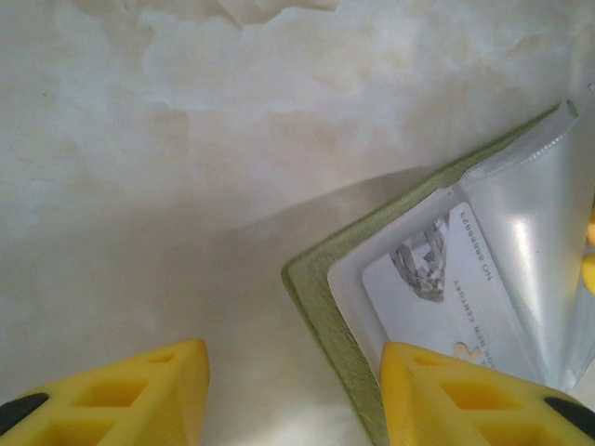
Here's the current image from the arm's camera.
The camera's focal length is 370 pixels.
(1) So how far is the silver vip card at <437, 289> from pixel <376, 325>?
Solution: 0.024 m
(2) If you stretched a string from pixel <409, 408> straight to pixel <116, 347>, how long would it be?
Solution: 0.076 m
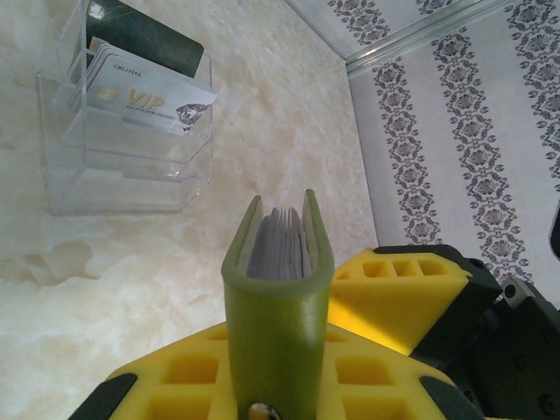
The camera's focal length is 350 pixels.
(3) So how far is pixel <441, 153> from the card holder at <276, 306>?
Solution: 0.754 m
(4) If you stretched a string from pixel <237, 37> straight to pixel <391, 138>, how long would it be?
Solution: 0.459 m
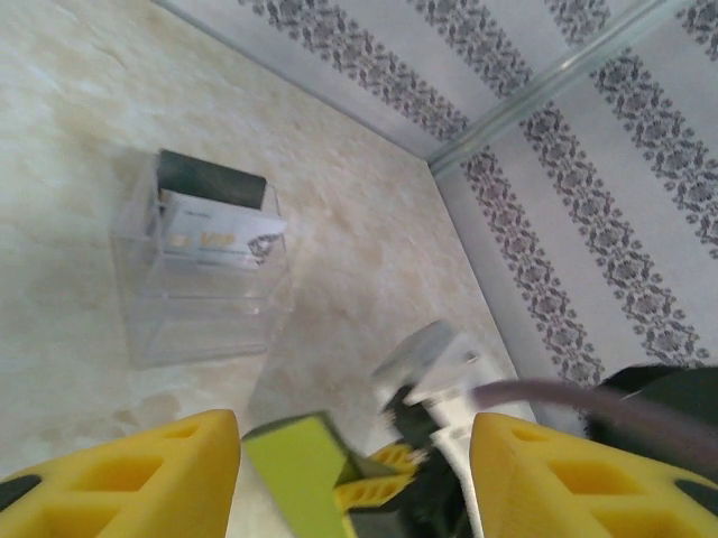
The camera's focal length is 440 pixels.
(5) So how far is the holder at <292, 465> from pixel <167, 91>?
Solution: 0.346 m
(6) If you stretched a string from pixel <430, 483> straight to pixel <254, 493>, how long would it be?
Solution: 0.137 m
